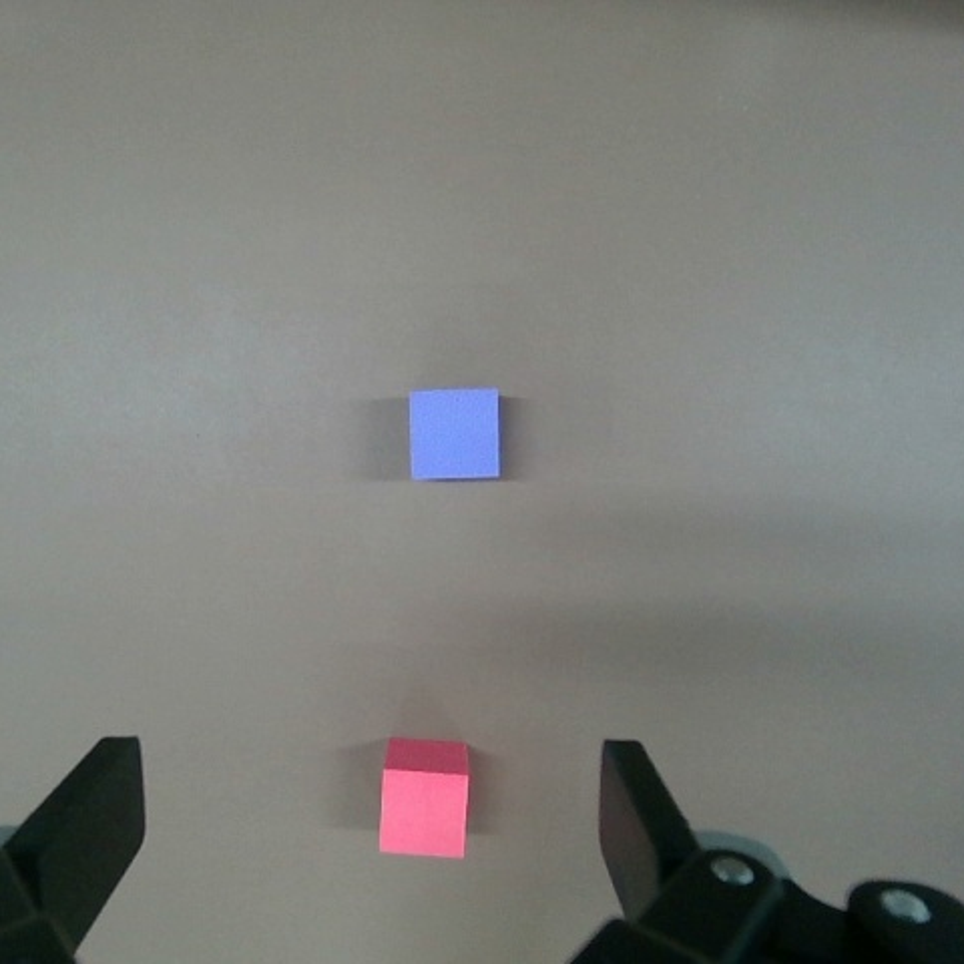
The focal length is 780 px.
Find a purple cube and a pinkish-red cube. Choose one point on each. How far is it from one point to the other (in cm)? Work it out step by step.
Purple cube: pixel (454, 432), depth ~ 53.4 cm
Pinkish-red cube: pixel (426, 798), depth ~ 54.8 cm
Gap in the image plane ~ 25.7 cm
Depth gap = 54.8 - 53.4 = 1.4 cm
Total distance = sqrt(gap in the image plane**2 + depth gap**2) = sqrt(25.7**2 + 1.4**2) = 25.7 cm
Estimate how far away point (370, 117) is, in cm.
57.7
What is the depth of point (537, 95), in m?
0.574
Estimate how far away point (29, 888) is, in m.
0.111
